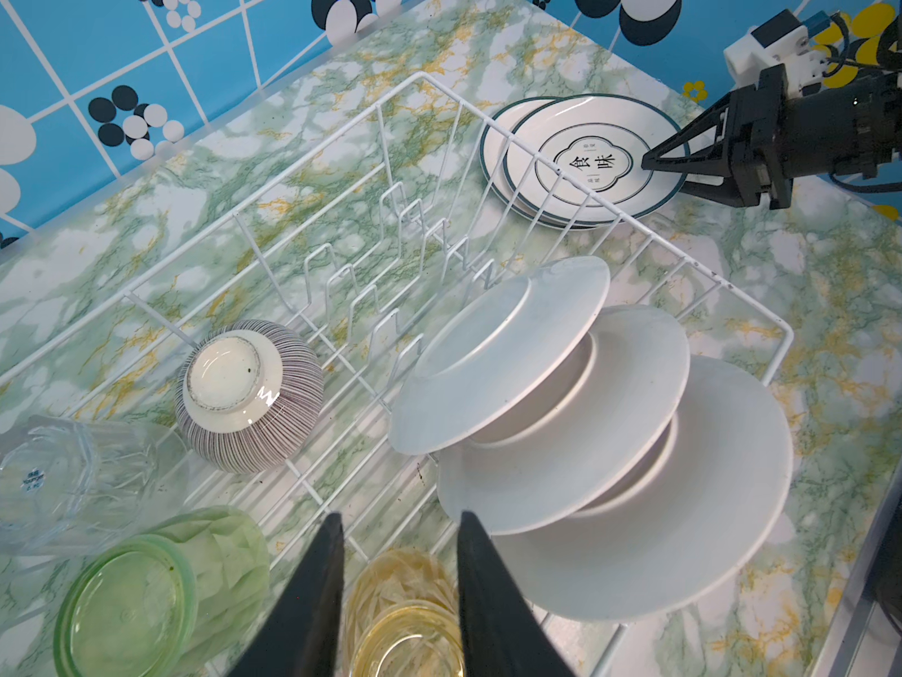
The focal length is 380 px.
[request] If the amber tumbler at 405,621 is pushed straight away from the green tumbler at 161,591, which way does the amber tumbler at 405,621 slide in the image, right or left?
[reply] right
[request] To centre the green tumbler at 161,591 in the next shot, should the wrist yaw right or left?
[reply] left
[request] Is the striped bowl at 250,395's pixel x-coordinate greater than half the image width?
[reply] no
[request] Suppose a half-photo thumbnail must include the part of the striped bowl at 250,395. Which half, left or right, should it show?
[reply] left
